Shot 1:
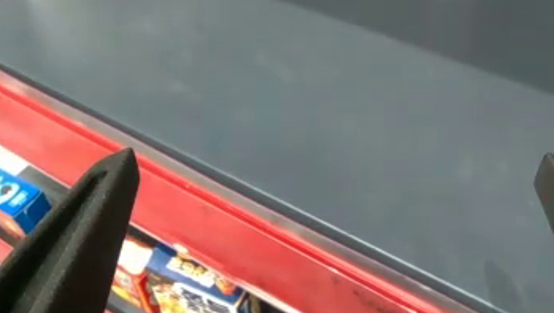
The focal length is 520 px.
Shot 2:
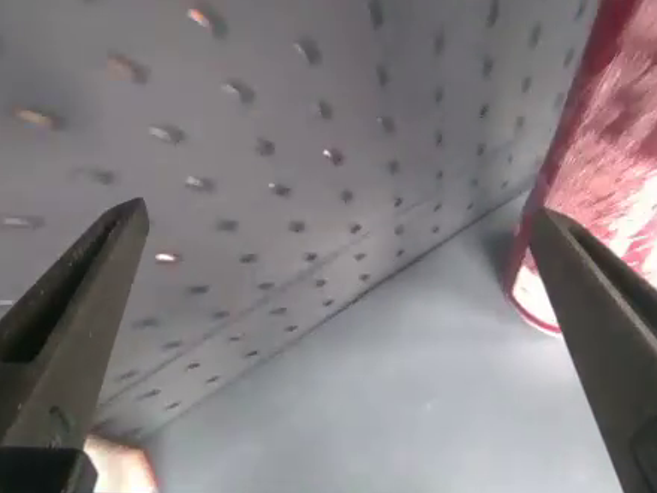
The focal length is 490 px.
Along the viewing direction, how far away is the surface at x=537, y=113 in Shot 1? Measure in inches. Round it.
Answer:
Roughly 12 in.
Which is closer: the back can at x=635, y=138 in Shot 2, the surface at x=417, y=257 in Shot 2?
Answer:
The nearer one is the back can at x=635, y=138 in Shot 2.
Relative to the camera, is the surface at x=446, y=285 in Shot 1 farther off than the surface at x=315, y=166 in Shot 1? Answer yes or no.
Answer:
No.
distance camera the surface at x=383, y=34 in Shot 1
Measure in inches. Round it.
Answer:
Around 14 in.
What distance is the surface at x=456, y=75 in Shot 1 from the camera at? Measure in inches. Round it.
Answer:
The depth is 13 in.
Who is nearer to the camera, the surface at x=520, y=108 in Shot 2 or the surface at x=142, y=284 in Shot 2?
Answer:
Looks like the surface at x=142, y=284 in Shot 2.
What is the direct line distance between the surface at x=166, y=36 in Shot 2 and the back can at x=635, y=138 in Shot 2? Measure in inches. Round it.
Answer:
5 in or so.
